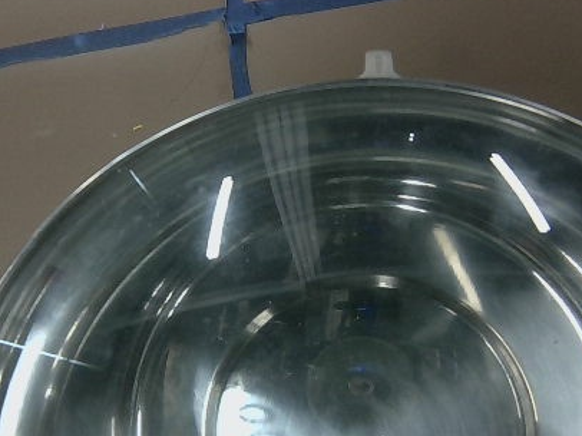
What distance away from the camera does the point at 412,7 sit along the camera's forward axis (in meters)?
0.312

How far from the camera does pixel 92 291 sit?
0.216 meters

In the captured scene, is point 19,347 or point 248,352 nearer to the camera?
point 19,347

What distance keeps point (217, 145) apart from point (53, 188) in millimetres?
156

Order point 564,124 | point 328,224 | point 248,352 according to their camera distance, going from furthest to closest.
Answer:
point 248,352 → point 328,224 → point 564,124

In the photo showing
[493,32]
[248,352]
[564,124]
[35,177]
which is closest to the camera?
[564,124]

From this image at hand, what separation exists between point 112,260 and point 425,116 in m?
0.108

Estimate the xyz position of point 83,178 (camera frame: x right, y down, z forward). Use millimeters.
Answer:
(-102, -19, 327)

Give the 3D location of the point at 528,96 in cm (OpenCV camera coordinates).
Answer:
(10.8, -5.5, 30.5)

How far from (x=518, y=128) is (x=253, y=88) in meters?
0.157

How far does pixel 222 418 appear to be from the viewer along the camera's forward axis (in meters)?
0.271

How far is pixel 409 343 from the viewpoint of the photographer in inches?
10.40

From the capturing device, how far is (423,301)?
26.2cm

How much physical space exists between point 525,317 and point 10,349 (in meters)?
0.181

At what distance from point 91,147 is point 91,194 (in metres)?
0.135

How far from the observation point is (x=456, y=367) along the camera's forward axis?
0.262 meters

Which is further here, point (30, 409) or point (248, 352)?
point (248, 352)

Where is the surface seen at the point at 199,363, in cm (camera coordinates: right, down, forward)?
(-3.7, 5.9, 26.5)

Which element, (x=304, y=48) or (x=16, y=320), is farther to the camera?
(x=304, y=48)

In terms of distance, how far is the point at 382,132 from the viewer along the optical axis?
0.670ft

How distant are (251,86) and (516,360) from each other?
171 millimetres

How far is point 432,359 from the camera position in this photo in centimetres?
26.3

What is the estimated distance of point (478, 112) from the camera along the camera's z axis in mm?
192
